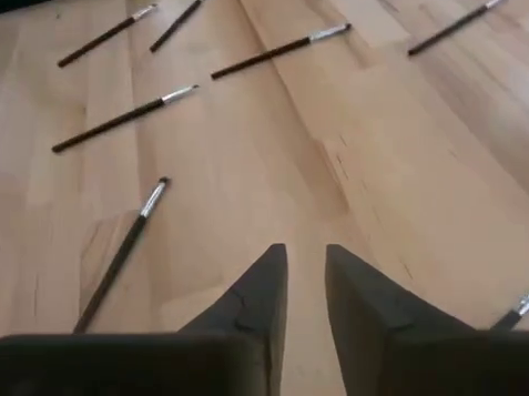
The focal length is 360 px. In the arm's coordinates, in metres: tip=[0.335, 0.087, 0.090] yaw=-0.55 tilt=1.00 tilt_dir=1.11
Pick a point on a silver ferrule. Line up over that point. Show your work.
Silver ferrule: at (323, 34)
Going straight down, the gripper lands at: (322, 351)
Gap right in the image ≈ 0.026 m
Gap up in the image ≈ 0.300 m
Image right, in the arm's axes = (cos(yaw), sin(yaw)) = (cos(-0.55), sin(-0.55)) = (0.853, -0.523)
Image up, in the arm's axes = (-sin(yaw), cos(yaw)) = (0.523, 0.853)
Move = gap right · image right + gap up · image up = 0.026 · (0.853, -0.523) + 0.300 · (0.523, 0.853) = (0.179, 0.242) m
Target = tip + move = (0.335, 0.087) + (0.179, 0.242) = (0.514, 0.329) m
Length of the move = √(0.179² + 0.242²) = 0.301 m
Lined up already (within 0.02 m)? 0.301 ≥ 0.02, so no
